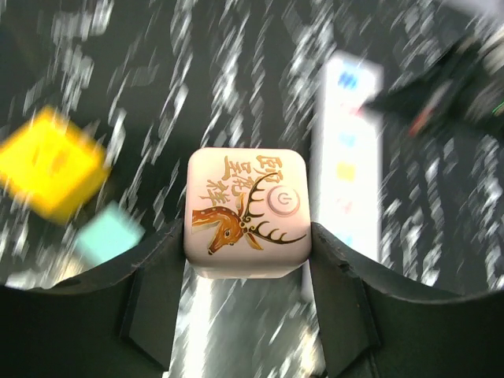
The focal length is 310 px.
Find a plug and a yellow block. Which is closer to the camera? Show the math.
Plug: at (246, 211), depth ~ 13.2 cm
Yellow block: at (47, 161), depth ~ 24.2 cm
Compare the depths: 13.2 < 24.2
Closer to the camera: plug
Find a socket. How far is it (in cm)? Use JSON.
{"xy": [346, 181], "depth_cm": 36.6}
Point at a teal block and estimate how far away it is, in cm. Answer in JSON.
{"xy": [106, 237], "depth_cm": 27.3}
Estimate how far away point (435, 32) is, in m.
0.535
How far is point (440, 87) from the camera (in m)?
0.310
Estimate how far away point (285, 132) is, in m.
0.389
